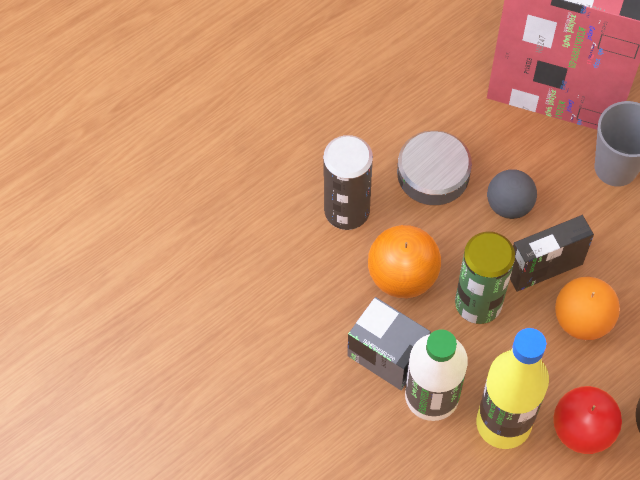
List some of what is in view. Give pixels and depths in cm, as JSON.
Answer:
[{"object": "bottle", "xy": [435, 375], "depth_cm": 147.7}]

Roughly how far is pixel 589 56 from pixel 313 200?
35.4 cm

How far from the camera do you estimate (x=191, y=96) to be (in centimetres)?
176.1

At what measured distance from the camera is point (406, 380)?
5.208 feet

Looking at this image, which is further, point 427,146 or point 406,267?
point 427,146

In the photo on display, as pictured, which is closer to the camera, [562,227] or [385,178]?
[562,227]

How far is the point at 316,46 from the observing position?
1791 millimetres

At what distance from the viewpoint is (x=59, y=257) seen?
166.8cm

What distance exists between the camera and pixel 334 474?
155.5cm

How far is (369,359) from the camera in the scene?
1577 mm

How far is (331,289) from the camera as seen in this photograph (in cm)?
164.9

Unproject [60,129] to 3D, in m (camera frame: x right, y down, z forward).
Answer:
(-0.310, -0.132, 1.742)

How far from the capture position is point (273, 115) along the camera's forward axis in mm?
1748

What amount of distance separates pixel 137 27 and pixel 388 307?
1.669 ft

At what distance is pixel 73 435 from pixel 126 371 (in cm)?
9.1

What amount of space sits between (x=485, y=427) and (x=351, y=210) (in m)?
0.285

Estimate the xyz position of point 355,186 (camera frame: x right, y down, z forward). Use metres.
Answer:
(0.038, -0.058, 1.582)
